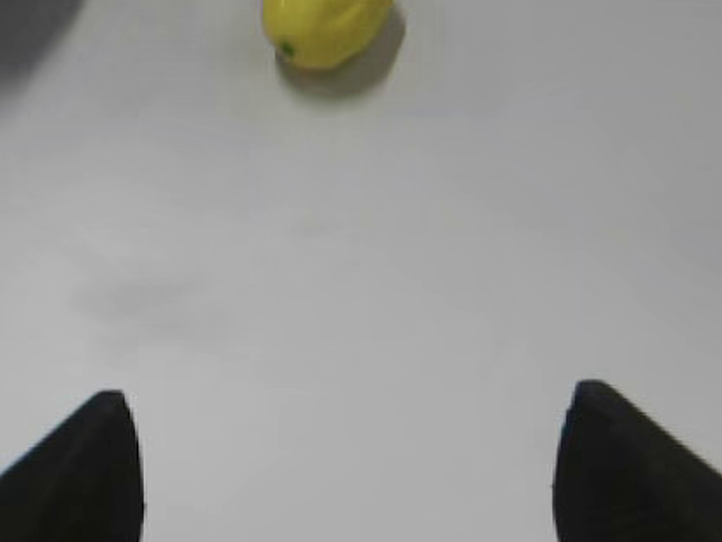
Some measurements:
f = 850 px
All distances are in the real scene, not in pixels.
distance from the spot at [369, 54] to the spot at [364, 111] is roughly 1.4 inches
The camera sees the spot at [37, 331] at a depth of 14.8 inches.
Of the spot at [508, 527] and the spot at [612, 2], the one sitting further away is the spot at [612, 2].
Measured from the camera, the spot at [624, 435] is 4.0 inches away.
